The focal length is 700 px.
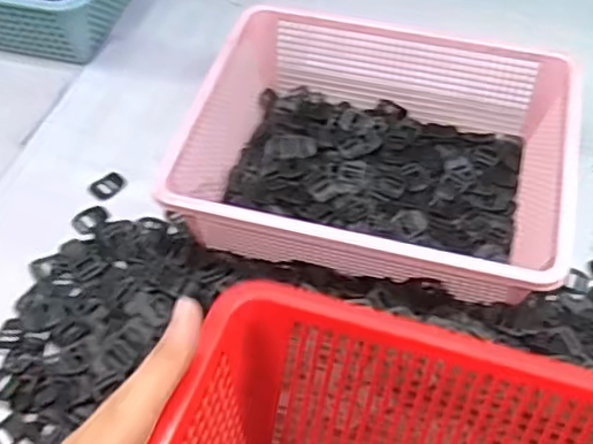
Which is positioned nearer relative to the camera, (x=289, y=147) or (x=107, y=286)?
(x=107, y=286)

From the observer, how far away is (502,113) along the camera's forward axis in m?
0.83

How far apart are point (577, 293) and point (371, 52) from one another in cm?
36.1

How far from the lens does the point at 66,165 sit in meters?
0.84

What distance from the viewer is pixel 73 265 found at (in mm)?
755

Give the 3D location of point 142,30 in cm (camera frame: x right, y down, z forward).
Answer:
(-22.4, -27.9, 102.9)

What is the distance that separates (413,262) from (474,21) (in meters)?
0.53

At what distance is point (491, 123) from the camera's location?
0.84 m

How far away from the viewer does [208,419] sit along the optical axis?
1.172 feet

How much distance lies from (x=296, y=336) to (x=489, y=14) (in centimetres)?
69.3

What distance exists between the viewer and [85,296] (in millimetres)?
723

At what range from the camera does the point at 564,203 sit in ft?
2.09

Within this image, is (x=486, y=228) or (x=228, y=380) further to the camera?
(x=486, y=228)

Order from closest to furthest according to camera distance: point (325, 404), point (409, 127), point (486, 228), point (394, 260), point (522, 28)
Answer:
point (325, 404) → point (394, 260) → point (486, 228) → point (409, 127) → point (522, 28)

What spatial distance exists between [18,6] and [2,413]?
526 millimetres

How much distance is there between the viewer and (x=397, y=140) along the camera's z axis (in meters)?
0.83

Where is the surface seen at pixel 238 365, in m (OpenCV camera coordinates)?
(-0.031, 0.078, 0.385)

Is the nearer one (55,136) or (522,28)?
(55,136)

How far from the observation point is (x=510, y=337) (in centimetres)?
63.9

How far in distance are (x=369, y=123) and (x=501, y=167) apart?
0.536ft

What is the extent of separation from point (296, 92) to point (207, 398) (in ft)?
1.92

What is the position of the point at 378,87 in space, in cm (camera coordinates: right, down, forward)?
(10.0, -16.3, 85.5)

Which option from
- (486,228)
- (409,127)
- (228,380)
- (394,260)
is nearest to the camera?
(228,380)
